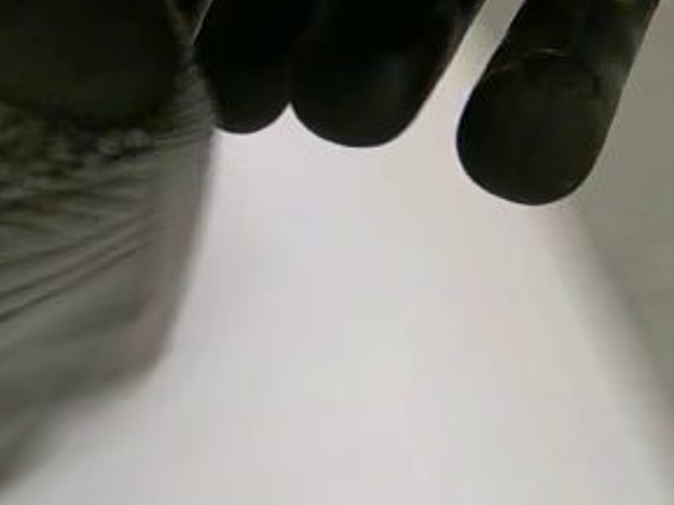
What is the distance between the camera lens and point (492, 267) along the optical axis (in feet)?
1.839

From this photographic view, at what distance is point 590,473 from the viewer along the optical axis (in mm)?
548

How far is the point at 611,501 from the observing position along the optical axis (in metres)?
0.554

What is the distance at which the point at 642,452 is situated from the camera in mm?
614

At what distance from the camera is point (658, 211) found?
2.055 feet

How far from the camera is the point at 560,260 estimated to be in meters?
0.622

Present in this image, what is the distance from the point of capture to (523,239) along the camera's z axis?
0.599m

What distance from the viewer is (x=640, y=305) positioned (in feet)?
2.129

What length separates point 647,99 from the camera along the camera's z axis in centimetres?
61.3
